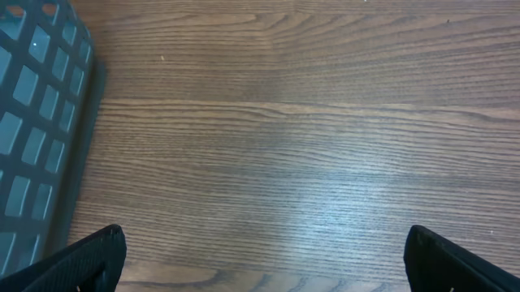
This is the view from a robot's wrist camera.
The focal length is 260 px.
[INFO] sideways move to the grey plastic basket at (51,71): left by 16.2cm
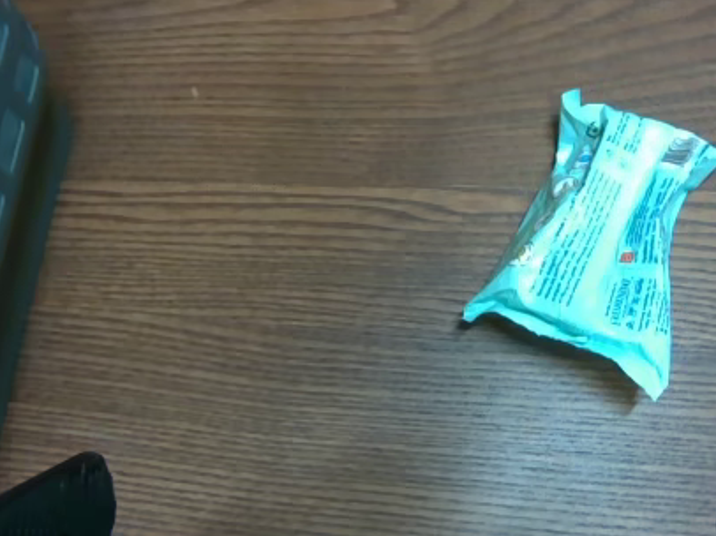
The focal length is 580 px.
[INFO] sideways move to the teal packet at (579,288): right by 6.6cm
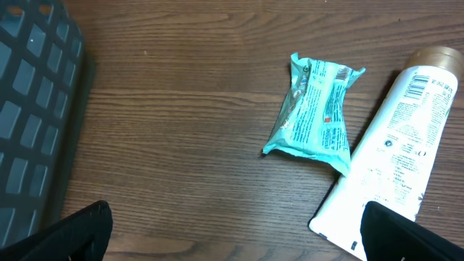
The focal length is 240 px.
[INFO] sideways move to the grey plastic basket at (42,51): left by 16.2cm
